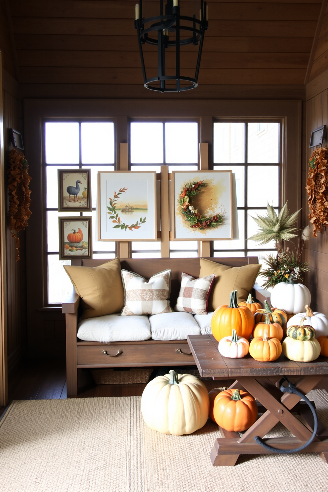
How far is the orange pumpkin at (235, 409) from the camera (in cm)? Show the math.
Edge pixels: (213, 409), (257, 409)
True size ≈ 25.4 cm
Size in pixels = 257 − 213 = 44 px
Focal length ≈ 400 px
Depth = focal length × true size / size in pixels = 400 × 25.4 / 44 = 230.9 cm
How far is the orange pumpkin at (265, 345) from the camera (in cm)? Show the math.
Edge pixels: (253, 338), (277, 358)
True size ≈ 16.2 cm
Size in pixels = √((277 − 253)² + (358 − 338)²) = 31 px
Depth = focal length × true size / size in pixels = 400 × 16.2 / 31 = 209.0 cm
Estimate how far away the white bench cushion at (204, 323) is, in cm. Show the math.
Edge pixels: (209, 312), (209, 334)
True size ≈ 17.1 cm
Size in pixels = 334 − 312 = 22 px
Depth = focal length × true size / size in pixels = 400 × 17.1 / 22 = 310.9 cm
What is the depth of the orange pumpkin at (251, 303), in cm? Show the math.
Edge pixels: (248, 294), (261, 308)
True size ≈ 11.9 cm
Size in pixels = √((261 − 248)² + (308 − 294)²) = 19 px
Depth = focal length × true size / size in pixels = 400 × 11.9 / 19 = 250.5 cm
